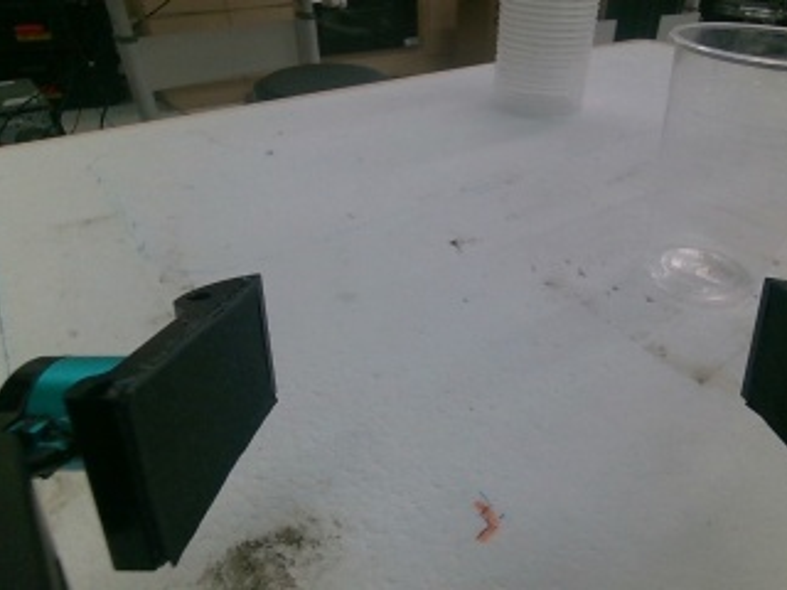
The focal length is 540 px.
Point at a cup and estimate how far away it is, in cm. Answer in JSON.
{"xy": [544, 40], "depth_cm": 36.7}
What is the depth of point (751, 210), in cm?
19.8
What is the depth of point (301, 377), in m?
0.177
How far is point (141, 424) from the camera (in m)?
0.061
